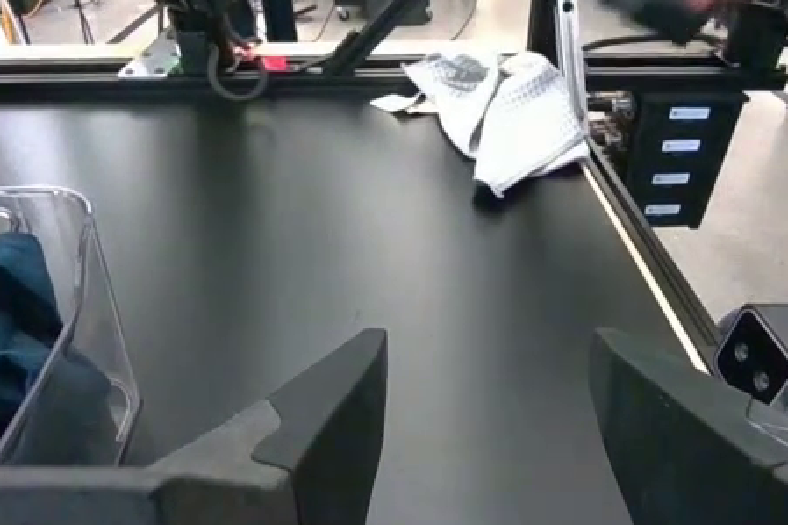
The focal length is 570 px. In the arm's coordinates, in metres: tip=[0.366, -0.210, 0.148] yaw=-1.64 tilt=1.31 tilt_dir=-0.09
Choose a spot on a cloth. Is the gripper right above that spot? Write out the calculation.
Cloth: pixel (509, 120)
Where the gripper would land: below the picture
Error right in the picture ≈ 0.058 m
Error up in the picture ≈ 0.387 m
Picture right, in the arm's axes = (cos(yaw), sin(yaw)) = (cos(-1.64), sin(-1.64)) = (-0.069, -0.998)
Picture up, in the arm's axes = (-sin(yaw), cos(yaw)) = (0.998, -0.069)
Move = error right × picture right + error up × picture up = 0.058 × (-0.069, -0.998) + 0.387 × (0.998, -0.069) = (0.382, -0.085) m
Target = tip + move = (0.366, -0.210) + (0.382, -0.085) = (0.748, -0.295) m
Length of the move = √(0.382² + (-0.085)²) = 0.391 m
Lined up (within 0.02 m)? 0.391 ≥ 0.02, so no
